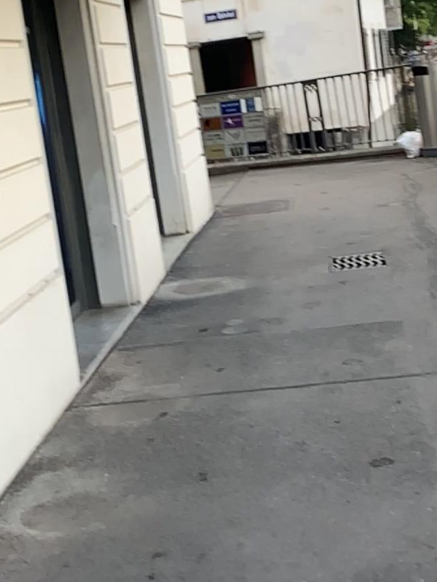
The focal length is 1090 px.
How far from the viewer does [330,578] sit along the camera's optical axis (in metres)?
3.11

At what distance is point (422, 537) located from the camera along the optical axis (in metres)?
3.26

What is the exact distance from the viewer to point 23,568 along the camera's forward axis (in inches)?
135

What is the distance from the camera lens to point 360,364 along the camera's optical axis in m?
5.04

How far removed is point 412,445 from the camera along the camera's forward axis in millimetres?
3965

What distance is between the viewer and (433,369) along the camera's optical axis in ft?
15.7

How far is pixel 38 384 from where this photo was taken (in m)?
4.72

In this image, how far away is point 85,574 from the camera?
334 centimetres

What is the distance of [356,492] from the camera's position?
3651 millimetres

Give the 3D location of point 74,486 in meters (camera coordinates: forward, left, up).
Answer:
(4.03, 0.52, -0.70)

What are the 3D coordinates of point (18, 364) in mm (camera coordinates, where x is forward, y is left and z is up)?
(4522, 820, -295)
